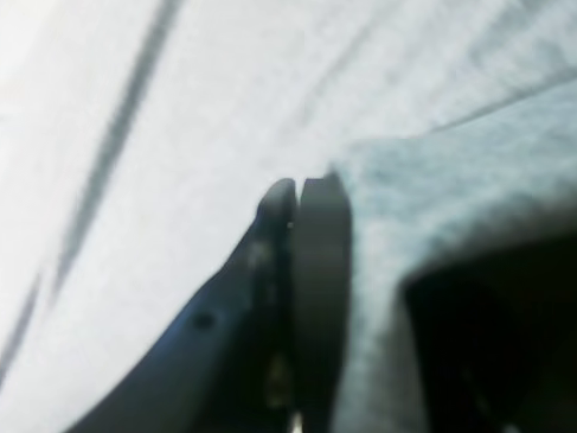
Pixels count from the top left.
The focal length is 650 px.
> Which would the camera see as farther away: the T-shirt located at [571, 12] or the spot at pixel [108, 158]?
The spot at pixel [108, 158].
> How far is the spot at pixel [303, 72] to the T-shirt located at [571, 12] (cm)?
13.3 centimetres.
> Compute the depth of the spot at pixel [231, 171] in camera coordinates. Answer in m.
0.325 metres.
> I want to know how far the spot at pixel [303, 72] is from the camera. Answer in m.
0.306 metres.
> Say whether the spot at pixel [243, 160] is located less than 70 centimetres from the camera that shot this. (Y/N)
Y.
